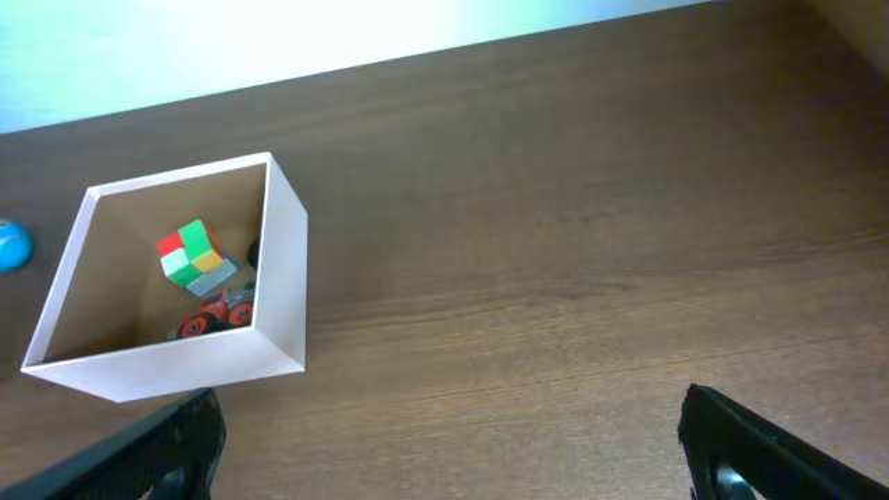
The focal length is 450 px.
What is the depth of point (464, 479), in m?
0.354
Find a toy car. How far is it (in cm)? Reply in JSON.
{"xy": [224, 313], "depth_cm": 40.7}
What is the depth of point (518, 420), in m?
0.374
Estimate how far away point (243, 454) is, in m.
0.386
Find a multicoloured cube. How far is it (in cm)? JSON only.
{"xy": [196, 265], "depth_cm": 44.8}
